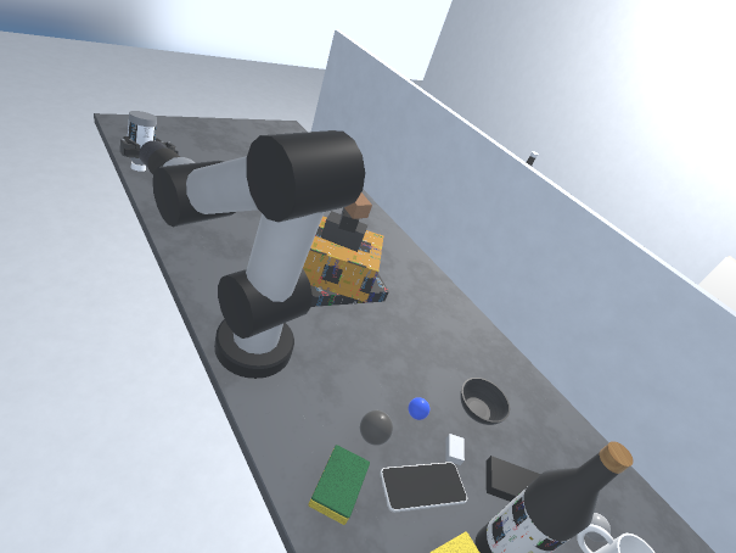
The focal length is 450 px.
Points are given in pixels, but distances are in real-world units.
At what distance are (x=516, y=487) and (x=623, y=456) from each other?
11.83 inches

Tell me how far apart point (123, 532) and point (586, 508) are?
1293mm

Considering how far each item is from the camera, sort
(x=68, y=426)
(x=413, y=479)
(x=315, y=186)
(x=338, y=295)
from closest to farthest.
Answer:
(x=315, y=186)
(x=413, y=479)
(x=338, y=295)
(x=68, y=426)

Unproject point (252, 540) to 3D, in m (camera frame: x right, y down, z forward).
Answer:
(-0.350, 0.796, 1.382)

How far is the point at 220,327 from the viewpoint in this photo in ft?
2.708

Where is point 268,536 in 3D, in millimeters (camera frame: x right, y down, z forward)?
(-307, 797, 1402)

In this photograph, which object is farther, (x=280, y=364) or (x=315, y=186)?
(x=280, y=364)

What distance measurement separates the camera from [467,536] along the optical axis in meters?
0.672

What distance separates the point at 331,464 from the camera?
0.700 metres

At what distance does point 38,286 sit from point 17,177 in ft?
2.705

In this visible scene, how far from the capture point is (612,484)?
2.859ft

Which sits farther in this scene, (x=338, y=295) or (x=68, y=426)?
(x=68, y=426)

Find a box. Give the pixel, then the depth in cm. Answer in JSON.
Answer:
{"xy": [343, 235], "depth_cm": 95.6}

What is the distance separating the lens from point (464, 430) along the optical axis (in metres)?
0.860

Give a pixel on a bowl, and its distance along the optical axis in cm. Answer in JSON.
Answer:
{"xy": [484, 401], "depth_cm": 92.4}

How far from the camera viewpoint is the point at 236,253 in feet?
3.416

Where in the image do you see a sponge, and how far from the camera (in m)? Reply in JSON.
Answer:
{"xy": [340, 485], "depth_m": 0.680}

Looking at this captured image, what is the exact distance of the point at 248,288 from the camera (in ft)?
2.303

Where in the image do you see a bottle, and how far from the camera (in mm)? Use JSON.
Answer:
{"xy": [141, 133], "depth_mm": 941}

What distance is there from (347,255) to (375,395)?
291 mm

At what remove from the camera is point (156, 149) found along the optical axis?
2.966ft
